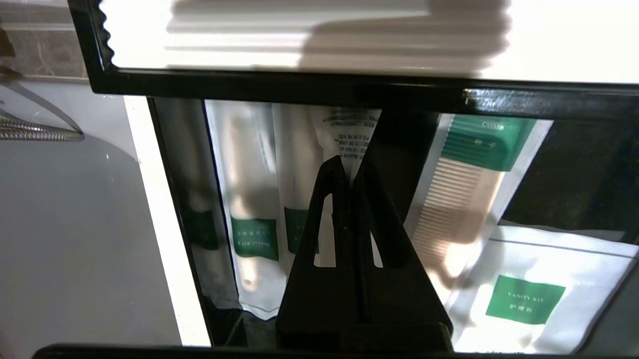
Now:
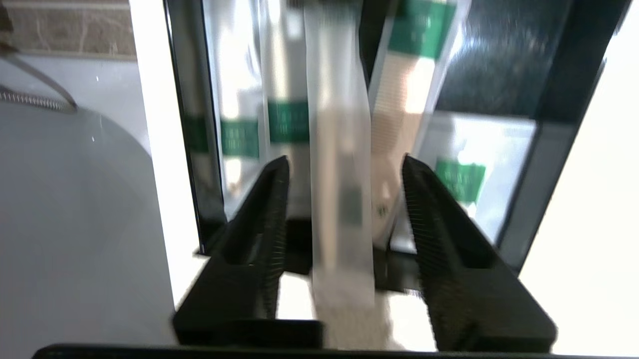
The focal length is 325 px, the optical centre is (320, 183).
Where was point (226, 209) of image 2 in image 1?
[243, 301]
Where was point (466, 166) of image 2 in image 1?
[536, 284]
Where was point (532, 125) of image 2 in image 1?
[631, 248]
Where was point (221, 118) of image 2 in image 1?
[232, 215]
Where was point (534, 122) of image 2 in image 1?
[634, 244]
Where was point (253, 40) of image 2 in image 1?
[268, 140]
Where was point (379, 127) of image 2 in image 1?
[425, 236]
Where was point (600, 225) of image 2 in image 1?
out of view
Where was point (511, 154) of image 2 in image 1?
[599, 277]
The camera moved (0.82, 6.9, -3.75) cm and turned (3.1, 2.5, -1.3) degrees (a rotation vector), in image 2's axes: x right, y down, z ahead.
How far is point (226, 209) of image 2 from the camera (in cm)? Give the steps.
In image 1: (243, 301)
Lens distortion: small
With the camera's turn undone = (243, 301) rotated by (-3.1, -2.5, 1.3) degrees = (223, 321)
Shift in y = 321 − 209 = 112 px
Pixels from centre = 321 − 183 = 138 px
Depth = (focal length × move down − pixels from centre × move ahead) ÷ shift = (325 × 6.9 − 138 × (-3.75)) ÷ 112 = (2242.5 − (-517.5)) ÷ 112 = 2760 ÷ 112 = 24.6 cm
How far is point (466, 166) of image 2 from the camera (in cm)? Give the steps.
In image 1: (536, 284)
Lens distortion: small
With the camera's turn undone = (536, 284) rotated by (-3.1, -2.5, 1.3) degrees = (517, 305)
Shift in y = 305 − 166 = 139 px
Pixels from centre = 305 − 183 = 122 px
Depth = (focal length × move down − pixels from centre × move ahead) ÷ shift = (325 × 6.9 − 122 × (-3.75)) ÷ 139 = (2242.5 − (-457.5)) ÷ 139 = 2700 ÷ 139 = 19.4 cm
